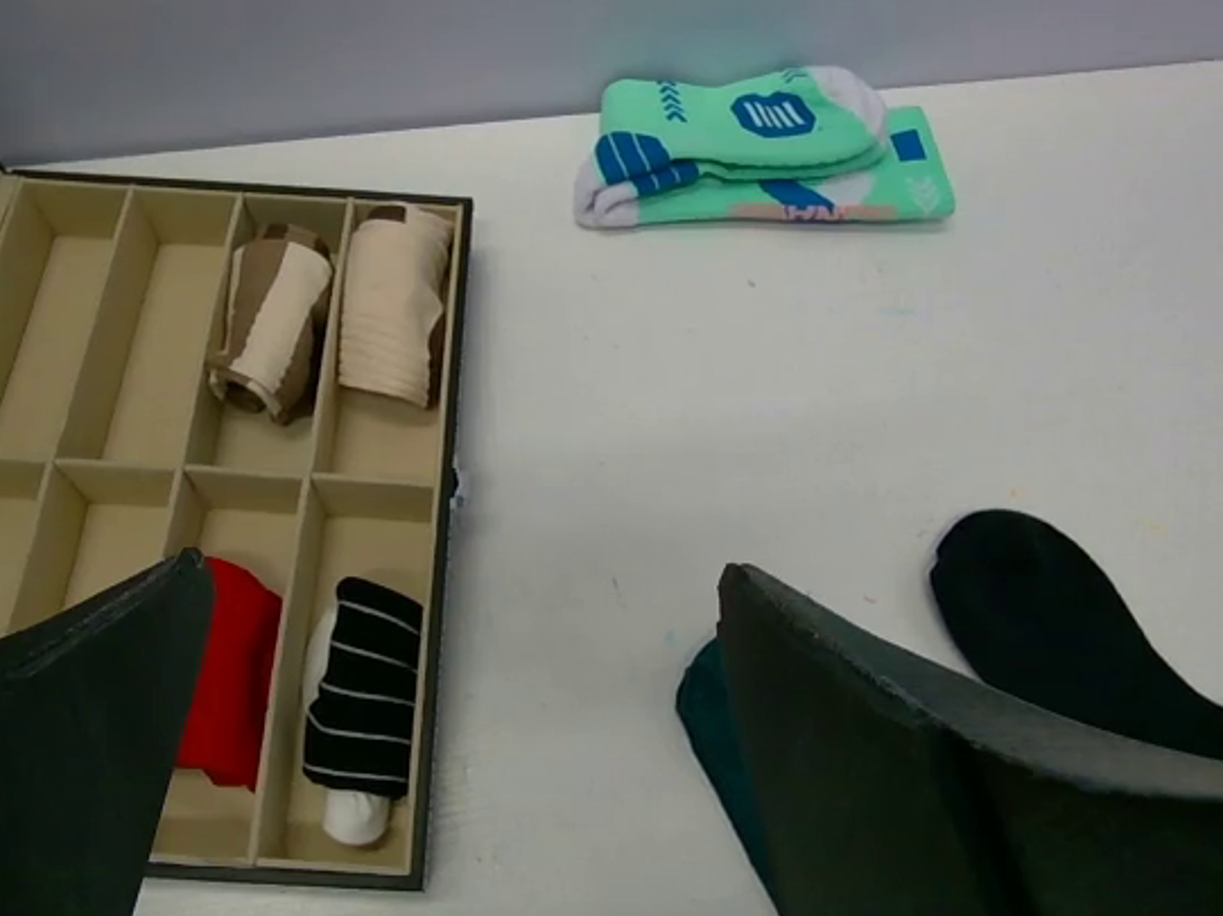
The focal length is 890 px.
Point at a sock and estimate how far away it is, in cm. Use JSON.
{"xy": [799, 123], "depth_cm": 52.8}
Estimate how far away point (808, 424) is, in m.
0.478
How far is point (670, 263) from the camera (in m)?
0.520
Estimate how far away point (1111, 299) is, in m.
0.526
